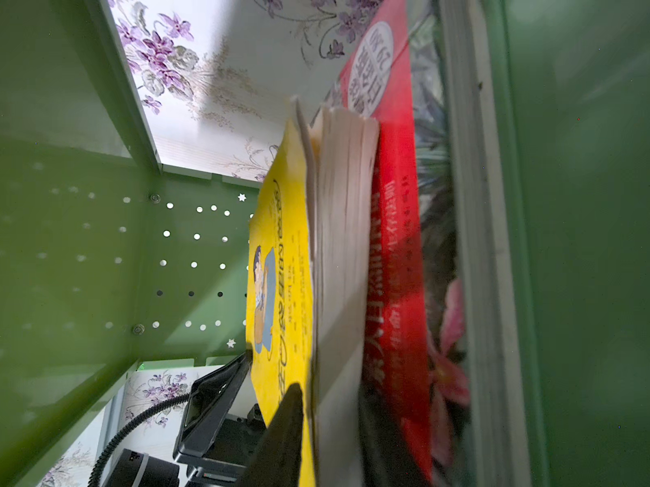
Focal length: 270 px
closer to camera: the point at [28, 335] or the point at [357, 211]? the point at [357, 211]
In three-dimensional space, how far apart are the point at [357, 211] and the point at [28, 335]? 15.6 cm
How much farther from the viewer is the point at [142, 320] than the point at [47, 439]? 14.4 cm
Which is farther away in this picture, the point at [417, 97] or the point at [29, 172]? the point at [29, 172]
